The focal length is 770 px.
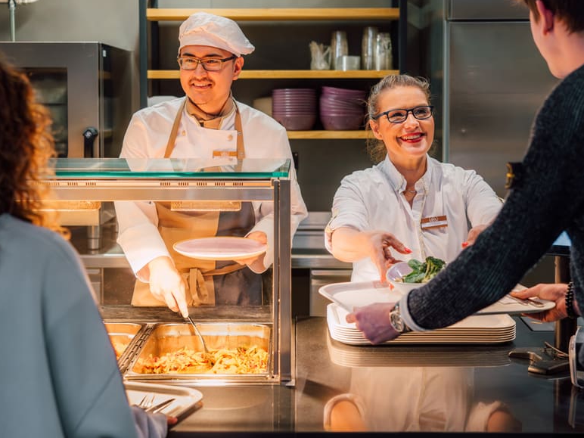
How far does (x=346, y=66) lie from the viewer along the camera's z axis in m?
3.58

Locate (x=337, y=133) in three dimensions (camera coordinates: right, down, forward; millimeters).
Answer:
(209, -396, 3553)

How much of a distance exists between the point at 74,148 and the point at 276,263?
209cm

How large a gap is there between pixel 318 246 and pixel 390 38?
1.05m

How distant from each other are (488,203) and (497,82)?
93 cm

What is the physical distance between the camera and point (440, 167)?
272cm

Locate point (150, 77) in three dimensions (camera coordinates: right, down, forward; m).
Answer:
(-0.66, -0.66, 3.60)

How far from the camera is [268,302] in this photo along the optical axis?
233 centimetres

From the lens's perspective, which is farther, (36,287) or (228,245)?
(228,245)

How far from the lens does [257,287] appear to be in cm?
253

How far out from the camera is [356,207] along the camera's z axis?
2538 millimetres

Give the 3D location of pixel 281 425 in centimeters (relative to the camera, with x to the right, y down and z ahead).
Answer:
(-2, 36, 134)

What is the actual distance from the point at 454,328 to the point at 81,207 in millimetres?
913

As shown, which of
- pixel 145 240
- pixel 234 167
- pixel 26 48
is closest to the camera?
pixel 234 167

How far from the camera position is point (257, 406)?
1436mm

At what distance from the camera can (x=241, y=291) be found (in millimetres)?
2539

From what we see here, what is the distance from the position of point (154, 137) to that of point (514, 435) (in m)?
1.83

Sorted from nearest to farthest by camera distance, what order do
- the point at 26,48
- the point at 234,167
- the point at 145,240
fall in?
the point at 234,167 → the point at 145,240 → the point at 26,48

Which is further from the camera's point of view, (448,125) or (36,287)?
(448,125)

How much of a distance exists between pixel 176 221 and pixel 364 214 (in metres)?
0.61

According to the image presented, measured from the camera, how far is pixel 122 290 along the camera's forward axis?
7.42 feet

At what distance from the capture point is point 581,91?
1053mm

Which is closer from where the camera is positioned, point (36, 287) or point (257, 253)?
point (36, 287)
